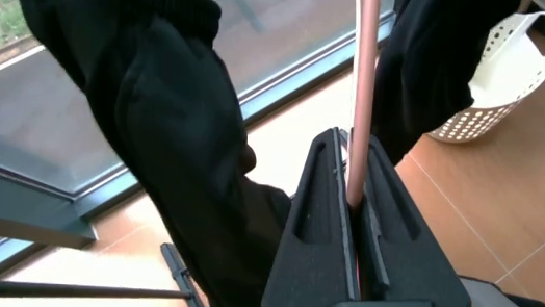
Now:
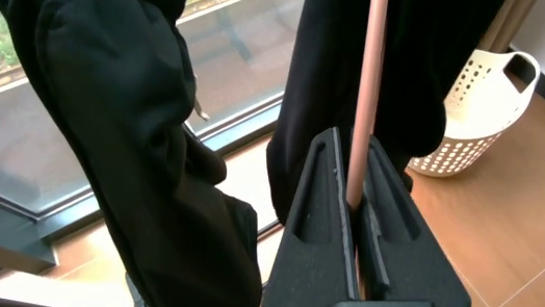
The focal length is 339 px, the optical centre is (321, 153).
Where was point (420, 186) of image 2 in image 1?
[438, 153]
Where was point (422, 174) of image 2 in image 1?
[441, 141]
